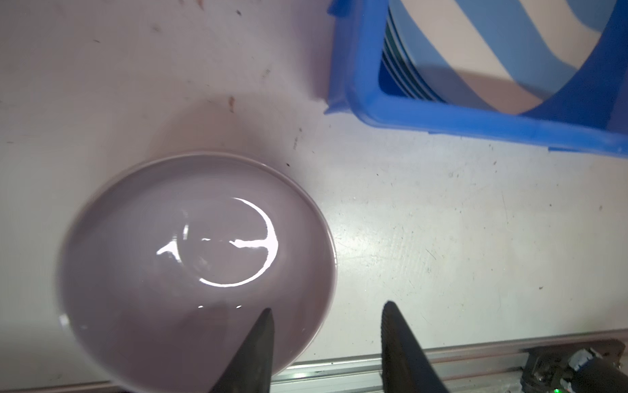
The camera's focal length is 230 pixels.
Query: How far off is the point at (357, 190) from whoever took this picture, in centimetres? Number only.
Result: 21.5
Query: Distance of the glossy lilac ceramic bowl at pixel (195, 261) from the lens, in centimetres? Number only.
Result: 19.0
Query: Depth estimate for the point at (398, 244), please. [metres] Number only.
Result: 0.239
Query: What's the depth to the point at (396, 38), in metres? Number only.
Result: 0.140
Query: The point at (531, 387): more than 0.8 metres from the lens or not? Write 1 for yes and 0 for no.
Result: 0
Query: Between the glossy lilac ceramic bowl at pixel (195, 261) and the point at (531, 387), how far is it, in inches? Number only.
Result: 19.2
